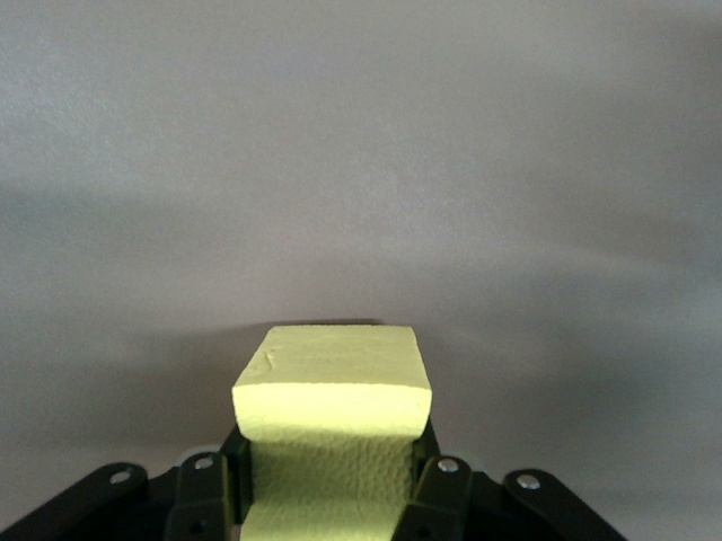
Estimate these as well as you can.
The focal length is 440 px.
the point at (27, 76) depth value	6.3 in
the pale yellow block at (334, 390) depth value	4.9 in
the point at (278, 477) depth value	5.1 in
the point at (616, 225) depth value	8.6 in
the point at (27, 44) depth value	6.3 in
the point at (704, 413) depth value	9.8 in
